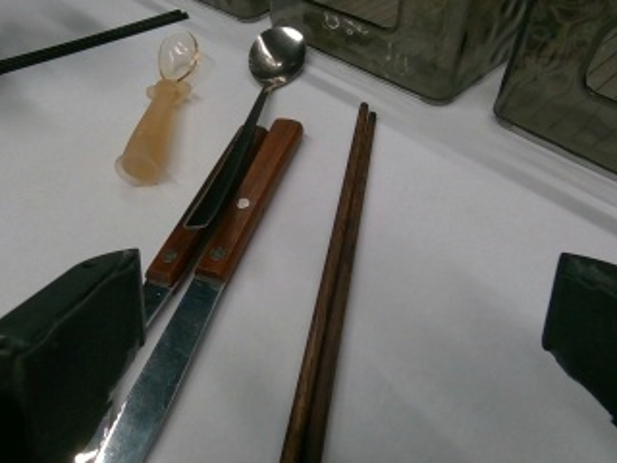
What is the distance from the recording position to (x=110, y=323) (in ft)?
0.232

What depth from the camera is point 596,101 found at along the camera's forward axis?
17.5cm

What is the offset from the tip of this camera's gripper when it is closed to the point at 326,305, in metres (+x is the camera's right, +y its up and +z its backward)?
(0.000, -0.021, -0.041)

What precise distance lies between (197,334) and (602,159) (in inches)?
7.38

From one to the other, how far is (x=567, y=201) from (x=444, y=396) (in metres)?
0.105

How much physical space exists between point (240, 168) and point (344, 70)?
0.112 m

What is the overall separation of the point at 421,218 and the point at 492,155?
2.19 inches

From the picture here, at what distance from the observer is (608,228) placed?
0.170 meters

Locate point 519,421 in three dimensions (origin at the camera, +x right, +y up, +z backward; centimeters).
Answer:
(6.3, -5.7, -12.6)

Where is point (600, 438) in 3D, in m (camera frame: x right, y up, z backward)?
(0.084, -0.060, -0.122)

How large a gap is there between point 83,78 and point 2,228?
0.447 feet

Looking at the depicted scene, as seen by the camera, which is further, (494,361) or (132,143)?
(132,143)

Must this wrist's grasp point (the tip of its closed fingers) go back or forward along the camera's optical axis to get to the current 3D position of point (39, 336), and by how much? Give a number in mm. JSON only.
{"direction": "back", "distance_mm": 58}

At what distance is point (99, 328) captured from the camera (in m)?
0.067

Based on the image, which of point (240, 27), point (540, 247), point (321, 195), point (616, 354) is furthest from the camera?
point (240, 27)

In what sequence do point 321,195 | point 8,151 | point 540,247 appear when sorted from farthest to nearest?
point 8,151, point 321,195, point 540,247

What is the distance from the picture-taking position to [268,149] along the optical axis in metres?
0.200

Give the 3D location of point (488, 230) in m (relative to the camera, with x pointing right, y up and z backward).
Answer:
(0.074, 0.000, -0.173)

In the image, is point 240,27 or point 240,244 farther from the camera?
point 240,27

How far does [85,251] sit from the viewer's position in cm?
18.1

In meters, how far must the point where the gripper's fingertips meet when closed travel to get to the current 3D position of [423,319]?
0.057

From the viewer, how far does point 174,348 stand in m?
0.145

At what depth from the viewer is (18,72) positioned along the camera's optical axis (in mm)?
295

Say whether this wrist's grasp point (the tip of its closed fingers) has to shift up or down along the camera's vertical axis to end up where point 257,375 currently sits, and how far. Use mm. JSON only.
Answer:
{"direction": "down", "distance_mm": 42}

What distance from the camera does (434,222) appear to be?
0.178 m

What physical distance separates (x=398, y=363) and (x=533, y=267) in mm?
67

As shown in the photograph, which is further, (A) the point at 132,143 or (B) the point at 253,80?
(B) the point at 253,80
